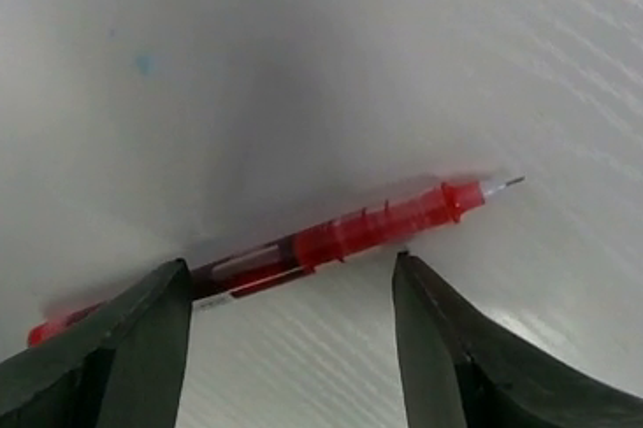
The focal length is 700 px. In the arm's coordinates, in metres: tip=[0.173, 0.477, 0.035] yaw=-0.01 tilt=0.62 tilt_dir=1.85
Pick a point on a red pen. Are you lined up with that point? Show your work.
Red pen: pixel (287, 258)
Where the gripper would land if it went straight down: (293, 270)
Gap right in the image ≈ -0.002 m
Gap up in the image ≈ 0.003 m
Image right, in the arm's axes = (cos(yaw), sin(yaw)) = (cos(-0.01), sin(-0.01)) = (1.000, -0.010)
Image up, in the arm's axes = (-sin(yaw), cos(yaw)) = (0.010, 1.000)
Move = gap right · image right + gap up · image up = -0.002 · (1.000, -0.010) + 0.003 · (0.010, 1.000) = (-0.002, 0.003) m
Goal = tip + move = (0.173, 0.477) + (-0.002, 0.003) = (0.171, 0.480) m
Distance to move = √((-0.002)² + 0.003²) = 0.004 m
Lined up (within 0.02 m)? 0.004 < 0.02, so yes
